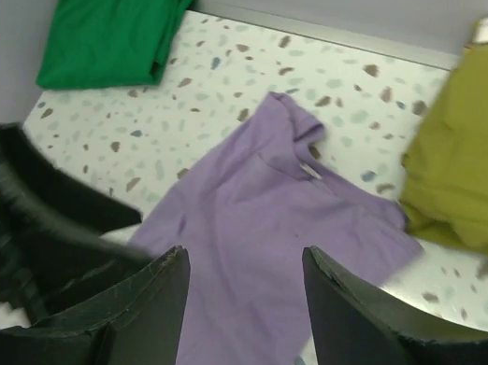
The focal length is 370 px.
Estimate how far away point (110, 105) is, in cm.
57.1
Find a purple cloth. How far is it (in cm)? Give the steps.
Position in the image: (245, 211)
Edges: (166, 196), (307, 340)
Apparent span = √((307 − 166)² + (340 − 196)²) = 202 px
Real span ≈ 25.2 cm
Distance = focal length × real span / apparent span = 370 × 25.2 / 202 = 46.2 cm
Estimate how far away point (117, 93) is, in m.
0.574
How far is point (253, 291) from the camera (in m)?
0.417
